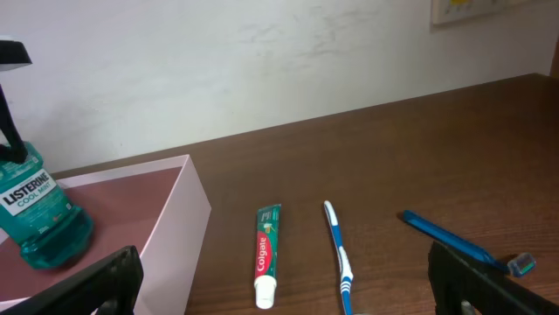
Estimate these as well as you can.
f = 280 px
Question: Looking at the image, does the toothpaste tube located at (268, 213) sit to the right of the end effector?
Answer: no

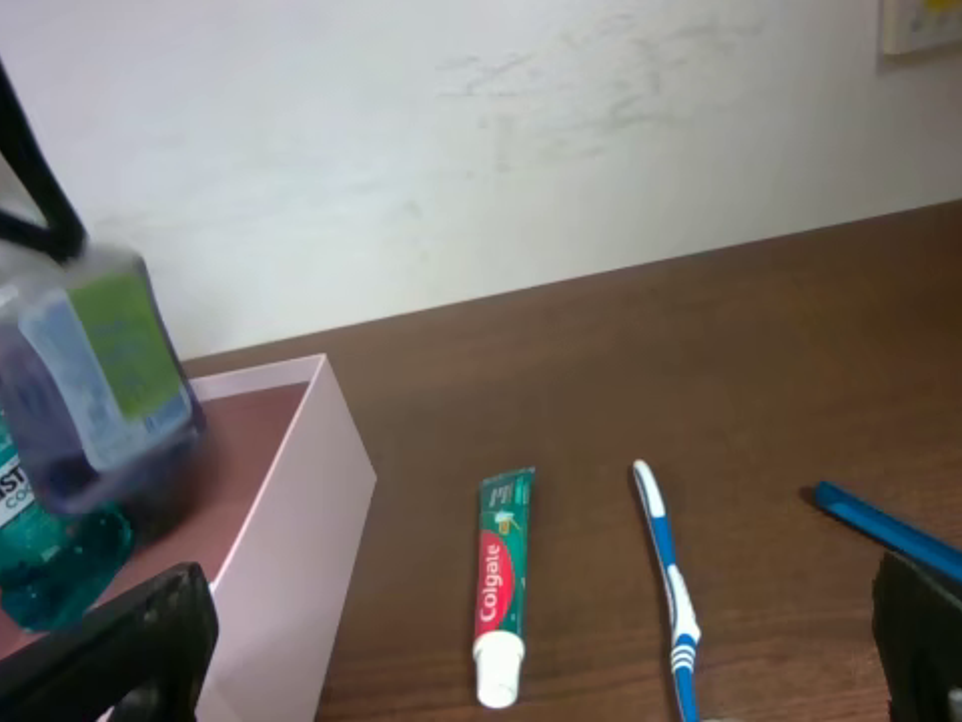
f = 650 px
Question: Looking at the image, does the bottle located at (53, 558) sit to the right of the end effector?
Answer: no

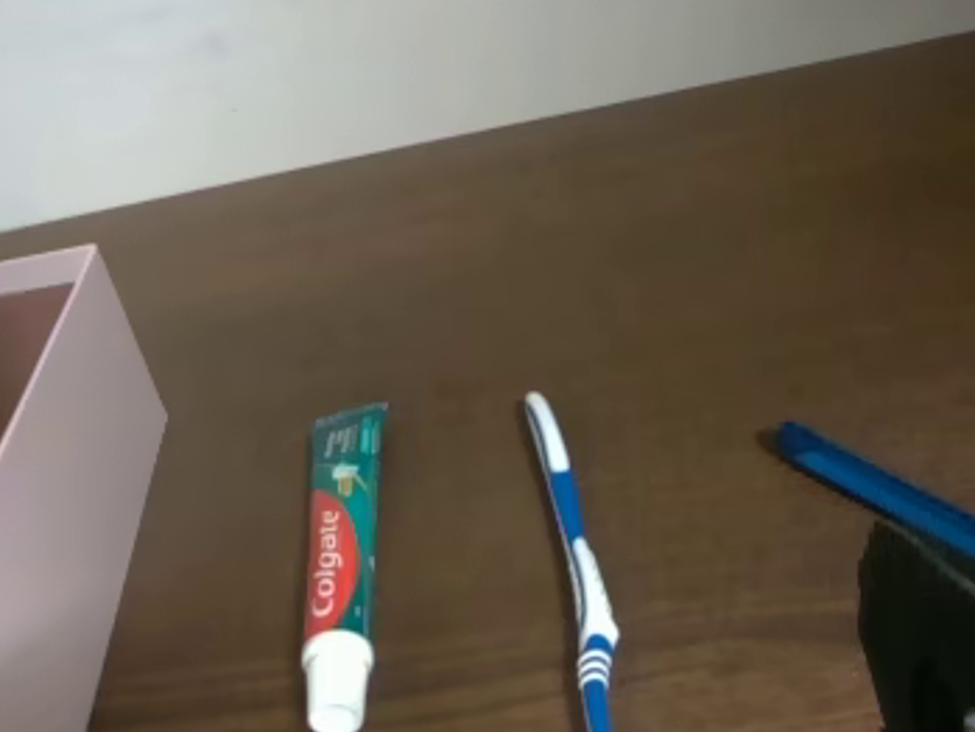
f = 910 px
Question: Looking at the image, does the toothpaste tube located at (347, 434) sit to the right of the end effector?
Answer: no

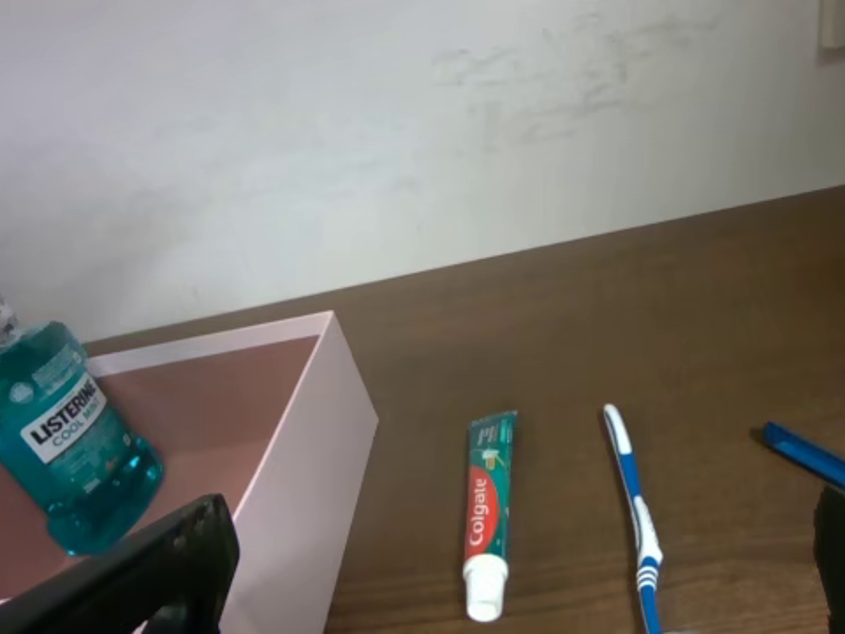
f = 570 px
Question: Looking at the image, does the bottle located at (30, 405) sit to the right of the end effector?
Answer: no

